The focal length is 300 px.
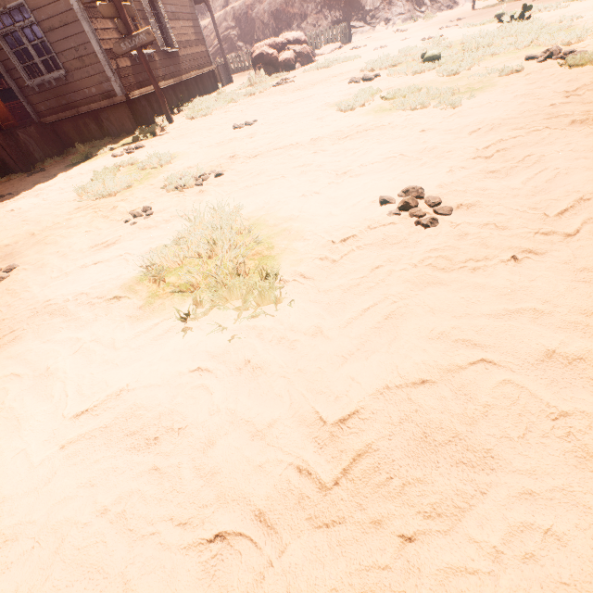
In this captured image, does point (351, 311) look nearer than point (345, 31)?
Yes

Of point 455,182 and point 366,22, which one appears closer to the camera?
point 455,182

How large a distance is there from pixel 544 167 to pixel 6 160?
39.9 ft

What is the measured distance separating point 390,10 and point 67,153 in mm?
21150

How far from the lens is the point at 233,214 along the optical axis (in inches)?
116

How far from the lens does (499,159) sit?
271cm

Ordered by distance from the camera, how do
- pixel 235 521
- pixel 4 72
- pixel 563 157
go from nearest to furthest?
pixel 235 521, pixel 563 157, pixel 4 72

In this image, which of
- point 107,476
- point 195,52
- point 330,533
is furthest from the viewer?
point 195,52

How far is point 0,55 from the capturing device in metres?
8.30

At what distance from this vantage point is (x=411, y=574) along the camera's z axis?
0.87 meters

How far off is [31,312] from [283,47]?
16182mm

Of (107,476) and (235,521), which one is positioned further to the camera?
(107,476)

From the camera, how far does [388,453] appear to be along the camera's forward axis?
1139 mm

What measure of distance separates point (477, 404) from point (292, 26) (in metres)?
26.5

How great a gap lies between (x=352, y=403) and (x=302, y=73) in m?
13.5

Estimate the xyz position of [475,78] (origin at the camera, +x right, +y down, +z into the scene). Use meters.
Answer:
(3.20, -3.90, 5.30)

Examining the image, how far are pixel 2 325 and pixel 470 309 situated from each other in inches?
139

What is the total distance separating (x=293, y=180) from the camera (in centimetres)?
351

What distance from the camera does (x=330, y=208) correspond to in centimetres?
277

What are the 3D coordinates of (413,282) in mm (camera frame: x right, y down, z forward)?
(702, -86, 1776)

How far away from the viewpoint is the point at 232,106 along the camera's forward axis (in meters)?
8.75

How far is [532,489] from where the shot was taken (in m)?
0.95

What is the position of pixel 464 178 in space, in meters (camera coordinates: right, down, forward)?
(1.47, -1.03, 2.59)
